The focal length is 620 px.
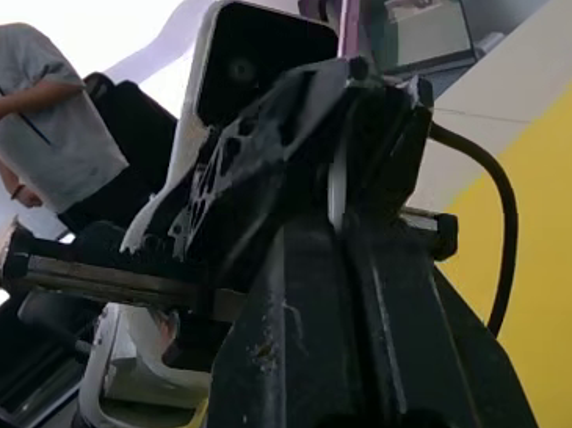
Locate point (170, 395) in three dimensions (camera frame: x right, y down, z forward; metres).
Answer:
(-0.048, 0.074, 0.258)

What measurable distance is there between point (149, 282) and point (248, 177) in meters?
0.035

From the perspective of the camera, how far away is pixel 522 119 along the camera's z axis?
551mm

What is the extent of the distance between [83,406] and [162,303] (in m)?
0.166

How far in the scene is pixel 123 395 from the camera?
0.853ft

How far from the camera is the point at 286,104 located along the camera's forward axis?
111 millimetres

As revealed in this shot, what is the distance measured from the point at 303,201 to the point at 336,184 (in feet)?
0.042

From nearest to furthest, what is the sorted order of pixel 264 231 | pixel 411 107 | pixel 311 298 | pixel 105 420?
pixel 311 298, pixel 411 107, pixel 264 231, pixel 105 420

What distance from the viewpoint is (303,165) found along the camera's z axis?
10.6 centimetres

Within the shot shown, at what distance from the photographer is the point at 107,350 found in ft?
0.838

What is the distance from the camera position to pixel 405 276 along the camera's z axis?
0.074m

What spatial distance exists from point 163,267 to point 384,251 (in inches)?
2.75

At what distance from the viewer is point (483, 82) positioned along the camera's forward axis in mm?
681

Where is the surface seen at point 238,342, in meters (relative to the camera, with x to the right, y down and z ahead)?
(-0.005, 0.014, 0.068)

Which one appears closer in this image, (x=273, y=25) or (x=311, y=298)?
(x=311, y=298)

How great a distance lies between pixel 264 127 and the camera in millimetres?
117

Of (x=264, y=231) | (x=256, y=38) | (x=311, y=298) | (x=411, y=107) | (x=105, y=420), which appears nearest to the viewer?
(x=311, y=298)

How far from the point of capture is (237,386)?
6.3 centimetres

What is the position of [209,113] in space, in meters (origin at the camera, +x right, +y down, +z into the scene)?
(-0.024, -0.032, 0.190)

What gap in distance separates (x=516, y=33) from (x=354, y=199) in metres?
0.725
